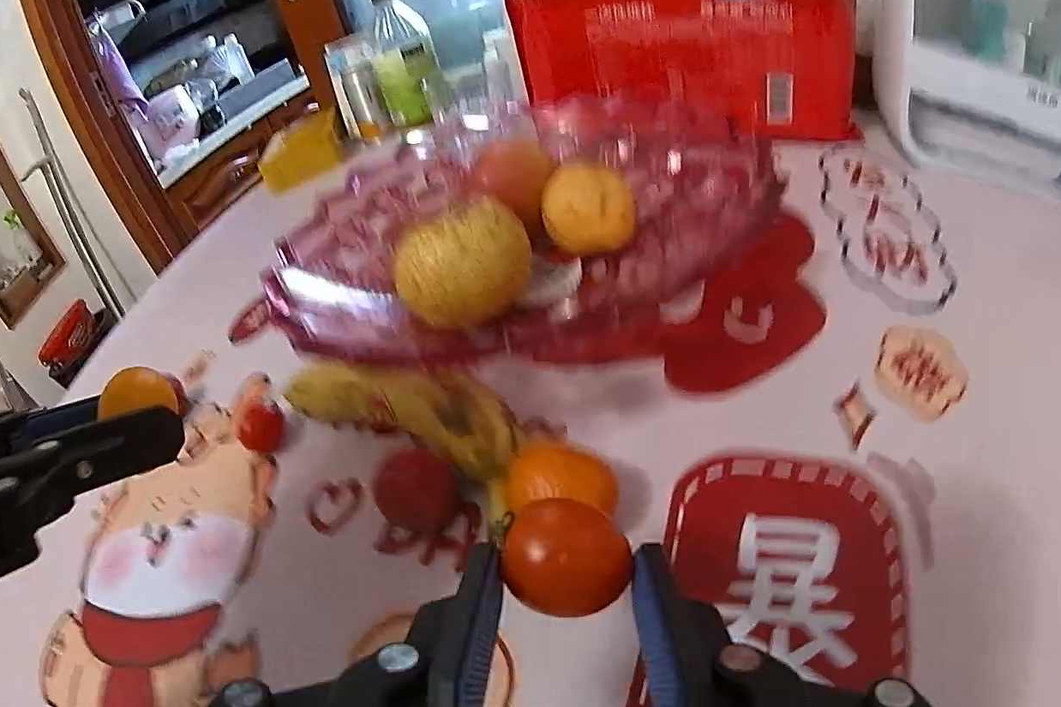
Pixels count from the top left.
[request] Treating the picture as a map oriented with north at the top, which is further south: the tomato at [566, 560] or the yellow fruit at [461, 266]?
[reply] the tomato
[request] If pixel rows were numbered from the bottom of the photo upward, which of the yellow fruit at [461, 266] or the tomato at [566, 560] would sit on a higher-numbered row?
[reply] the yellow fruit
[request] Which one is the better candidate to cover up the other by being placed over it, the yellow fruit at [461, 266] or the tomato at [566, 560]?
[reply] the yellow fruit
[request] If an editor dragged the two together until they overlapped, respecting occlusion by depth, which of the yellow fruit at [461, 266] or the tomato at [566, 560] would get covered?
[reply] the yellow fruit
